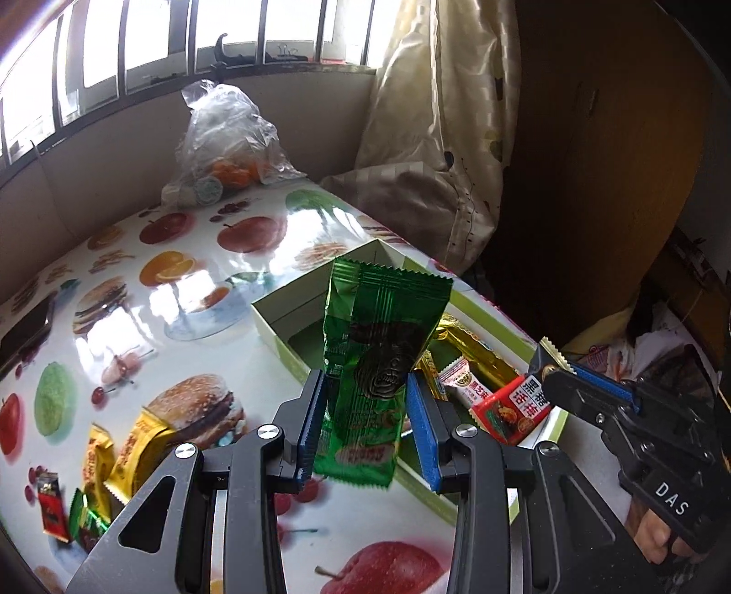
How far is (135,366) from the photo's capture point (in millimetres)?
188

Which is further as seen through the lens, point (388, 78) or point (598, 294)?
point (598, 294)

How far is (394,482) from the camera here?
16.4 cm

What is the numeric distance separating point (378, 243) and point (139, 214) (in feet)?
1.404

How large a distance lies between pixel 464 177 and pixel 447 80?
0.740ft

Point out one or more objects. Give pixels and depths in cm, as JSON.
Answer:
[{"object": "green pack", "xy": [375, 361], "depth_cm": 11.5}]

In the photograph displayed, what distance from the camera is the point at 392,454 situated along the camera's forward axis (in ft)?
0.418

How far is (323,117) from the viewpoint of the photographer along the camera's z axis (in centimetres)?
53.9

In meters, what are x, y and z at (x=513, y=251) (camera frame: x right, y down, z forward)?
(0.482, -0.177, 0.800)

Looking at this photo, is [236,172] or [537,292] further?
[537,292]

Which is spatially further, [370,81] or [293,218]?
[370,81]

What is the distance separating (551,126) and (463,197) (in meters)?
0.387

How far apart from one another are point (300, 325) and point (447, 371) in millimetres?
129

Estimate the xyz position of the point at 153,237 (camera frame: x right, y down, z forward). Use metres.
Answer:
(-0.306, -0.101, 0.316)

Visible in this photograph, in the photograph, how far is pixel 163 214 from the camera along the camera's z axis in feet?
1.171

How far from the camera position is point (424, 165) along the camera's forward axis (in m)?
0.568

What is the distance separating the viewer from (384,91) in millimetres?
527

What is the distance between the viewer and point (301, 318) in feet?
0.804
